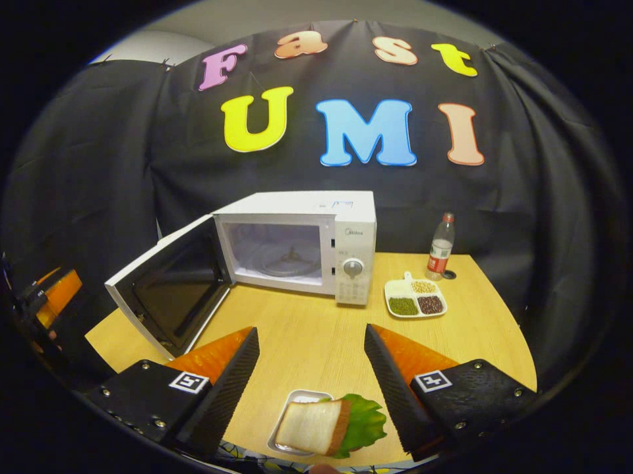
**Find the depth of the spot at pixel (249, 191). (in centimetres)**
79.3 cm

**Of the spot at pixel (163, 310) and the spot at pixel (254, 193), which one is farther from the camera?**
the spot at pixel (254, 193)

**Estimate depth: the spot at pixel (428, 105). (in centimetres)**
54.6 cm

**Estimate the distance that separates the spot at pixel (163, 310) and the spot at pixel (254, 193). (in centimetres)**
58.8 cm

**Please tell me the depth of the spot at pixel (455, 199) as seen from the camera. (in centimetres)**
65.5 cm

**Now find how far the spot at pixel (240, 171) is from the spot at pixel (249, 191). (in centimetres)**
10.5 cm

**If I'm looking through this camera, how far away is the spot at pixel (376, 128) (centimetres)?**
62.9 cm

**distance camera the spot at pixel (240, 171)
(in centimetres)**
76.8 cm

